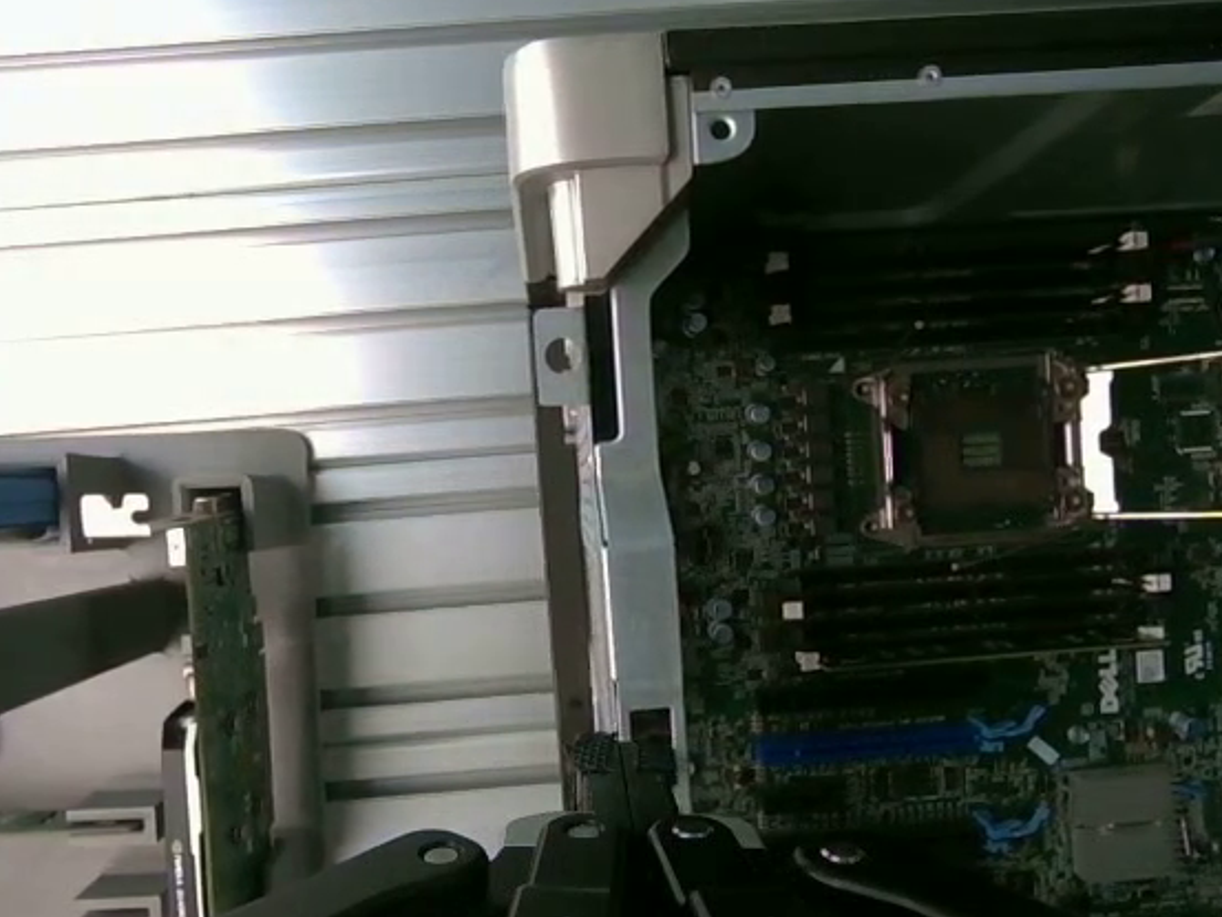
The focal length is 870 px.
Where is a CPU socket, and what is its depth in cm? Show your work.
Position in the image: (980, 436)
Endpoints: (877, 456), (1076, 445)
Size in the image = √((1076 - 877)² + (456 - 445)²) = 199 px
True size ≈ 8.2 cm
Distance from the camera = focal length × true size / size in the image = 870 × 8.2 / 199 = 35.8 cm
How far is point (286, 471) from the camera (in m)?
0.365
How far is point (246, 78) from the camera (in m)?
0.364
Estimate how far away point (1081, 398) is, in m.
0.349
